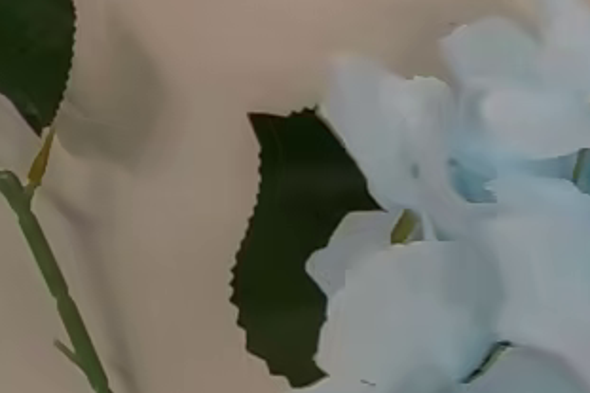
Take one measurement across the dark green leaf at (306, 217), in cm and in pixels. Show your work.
Physical size ≈ 7.5 cm
Endpoints: (289, 382), (318, 117)
Apparent size = √((318 − 289)² + (382 − 117)²) = 267 px
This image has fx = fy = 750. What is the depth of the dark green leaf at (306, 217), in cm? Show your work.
Depth = focal length × physical size / apparent size = 750 × 7.5 / 267 = 21.1 cm
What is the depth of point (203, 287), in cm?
24.2
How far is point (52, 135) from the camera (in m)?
0.243
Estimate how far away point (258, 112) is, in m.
0.228
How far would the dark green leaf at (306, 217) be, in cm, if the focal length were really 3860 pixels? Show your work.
Depth = focal length × physical size / apparent size = 3860 × 7.5 / 267 = 108.4 cm
